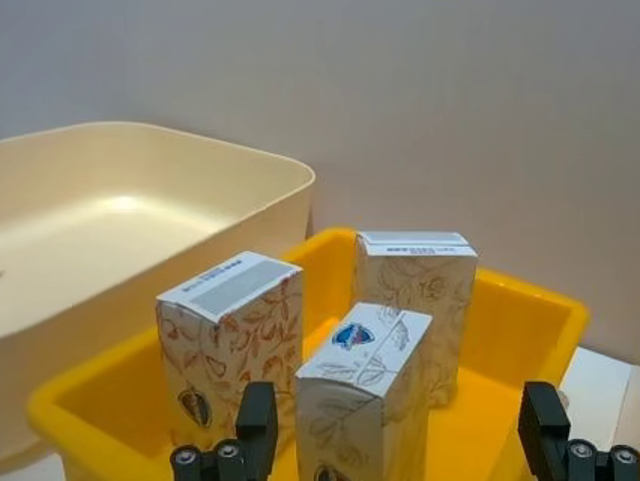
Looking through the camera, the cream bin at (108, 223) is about 56.1 centimetres away.
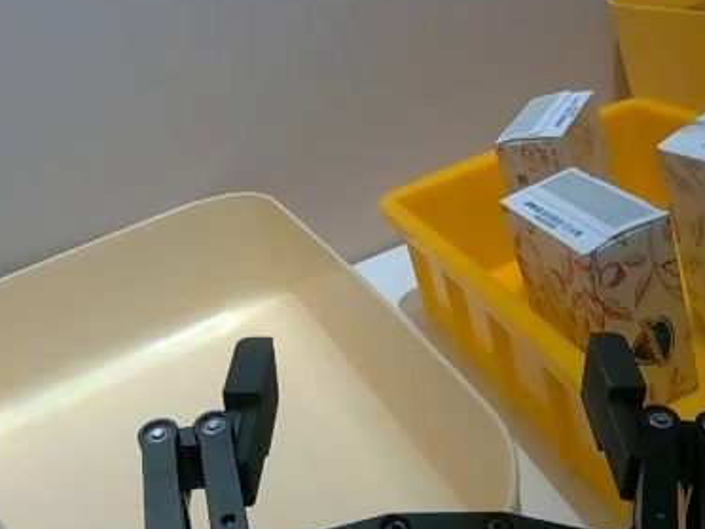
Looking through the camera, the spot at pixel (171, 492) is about 15.4 centimetres away.
